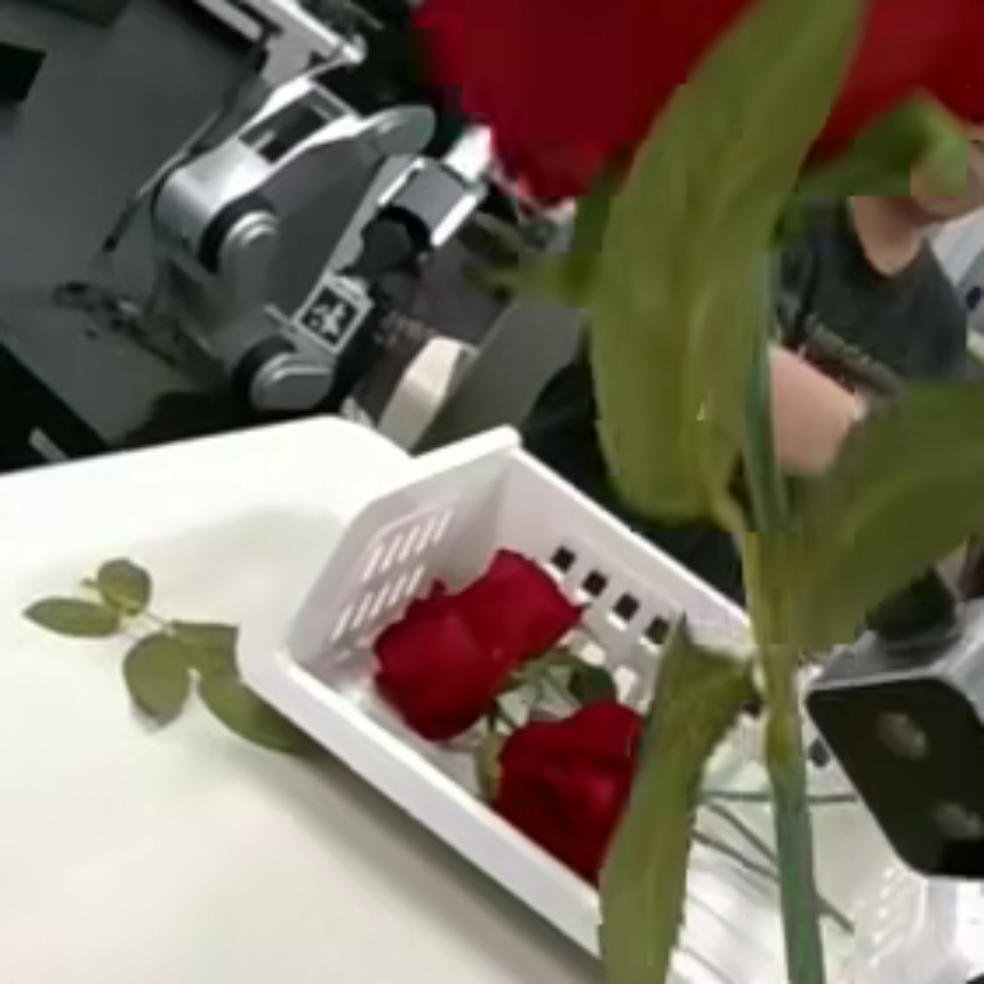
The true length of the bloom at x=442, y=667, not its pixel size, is 4.4 inches.
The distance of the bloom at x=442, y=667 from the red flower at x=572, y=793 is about 4.2 inches.
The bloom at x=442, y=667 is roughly 2.3 inches across.
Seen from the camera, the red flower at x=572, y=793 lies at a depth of 25.4 inches.
